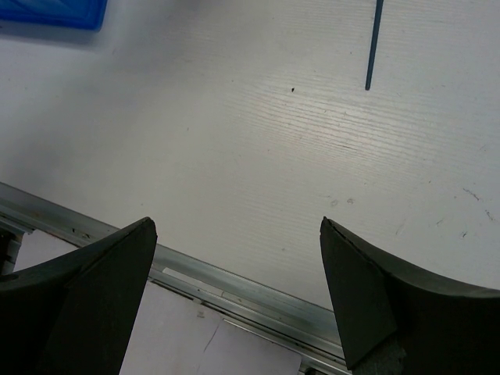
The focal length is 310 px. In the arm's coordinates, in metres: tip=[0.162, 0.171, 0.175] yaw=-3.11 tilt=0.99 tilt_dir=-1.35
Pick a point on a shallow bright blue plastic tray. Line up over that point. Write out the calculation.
Shallow bright blue plastic tray: pixel (72, 13)
Where the gripper would land: (290, 220)
Error right in the image: about -0.244 m
Error up in the image: about 0.235 m
Image right, in the arm's axes = (cos(yaw), sin(yaw)) = (cos(-3.11), sin(-3.11)) = (-1.000, -0.032)
Image up, in the arm's axes = (-sin(yaw), cos(yaw)) = (0.032, -1.000)
Move = error right * image right + error up * image up = -0.244 * (-1.000, -0.032) + 0.235 * (0.032, -1.000) = (0.252, -0.227) m
New position = tip + move = (0.162, 0.171) + (0.252, -0.227) = (0.414, -0.056) m
Length of the move = sqrt(0.252^2 + (-0.227)^2) = 0.339 m
Lined up already (within 0.02 m)? 0.339 >= 0.02, so no
